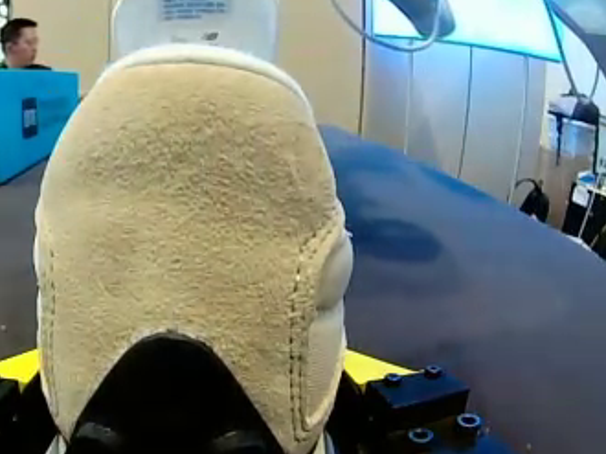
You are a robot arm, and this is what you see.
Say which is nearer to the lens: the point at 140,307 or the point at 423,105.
The point at 140,307
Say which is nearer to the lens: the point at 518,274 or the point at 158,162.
The point at 158,162
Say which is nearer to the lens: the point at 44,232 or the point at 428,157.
The point at 44,232
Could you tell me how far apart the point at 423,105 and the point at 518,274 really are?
Approximately 2.292 m
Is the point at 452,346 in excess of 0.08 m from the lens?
Yes
